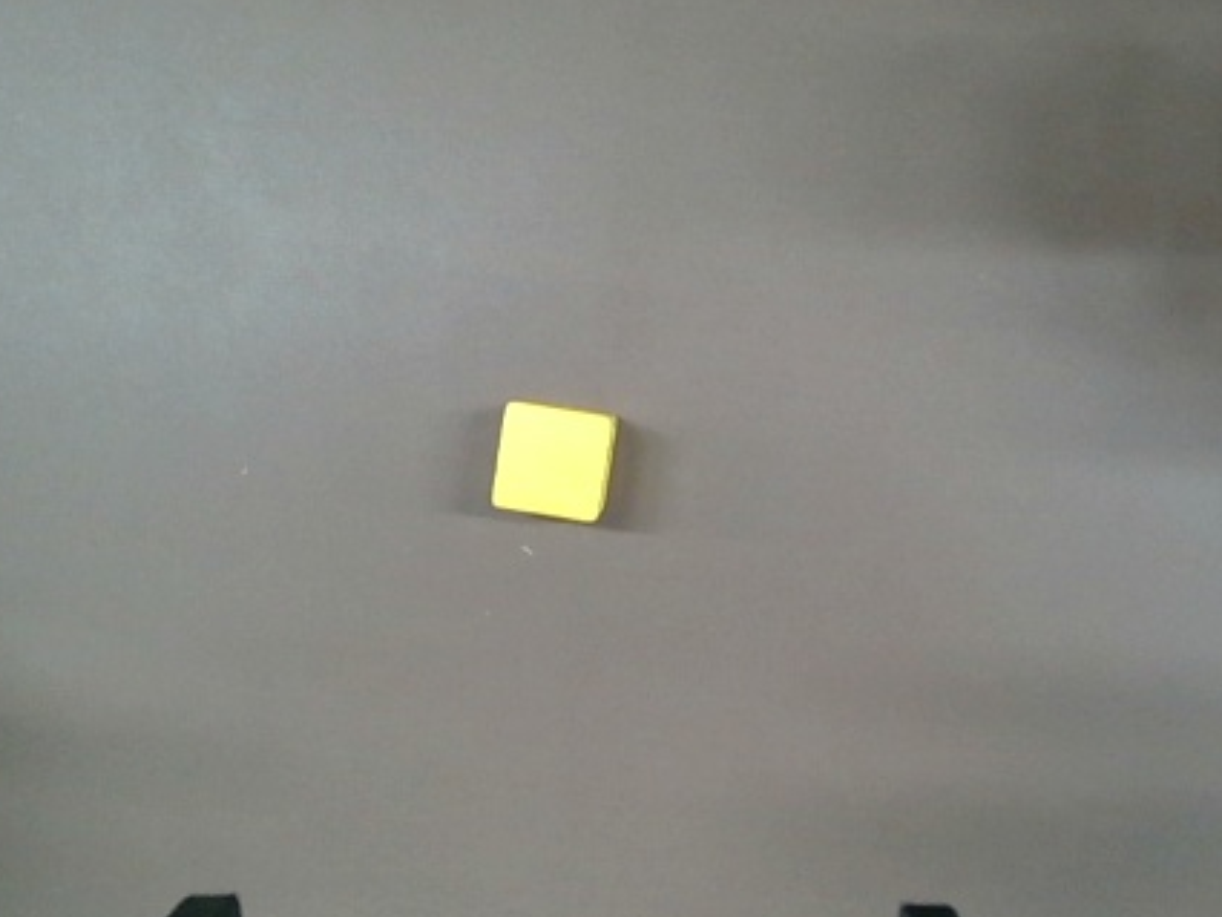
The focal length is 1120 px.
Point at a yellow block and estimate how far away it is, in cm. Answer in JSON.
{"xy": [553, 464], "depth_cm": 51.4}
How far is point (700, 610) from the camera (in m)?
0.570
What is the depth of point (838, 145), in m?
0.542
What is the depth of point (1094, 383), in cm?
55.2
